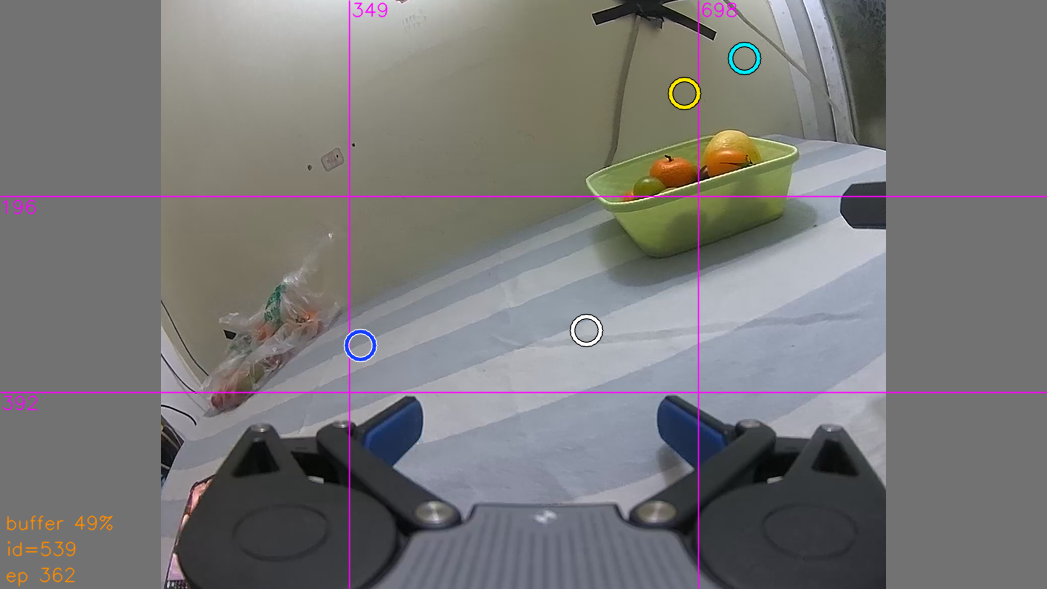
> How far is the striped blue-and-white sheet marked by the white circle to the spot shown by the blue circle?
I'd say 0.264m.
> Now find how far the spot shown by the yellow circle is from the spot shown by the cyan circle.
Estimated: 0.141m.
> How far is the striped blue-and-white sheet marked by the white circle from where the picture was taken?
The camera is 0.235m from the striped blue-and-white sheet marked by the white circle.
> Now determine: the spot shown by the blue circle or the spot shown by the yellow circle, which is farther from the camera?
The spot shown by the yellow circle is deeper.
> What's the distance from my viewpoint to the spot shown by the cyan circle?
That's 0.434m.
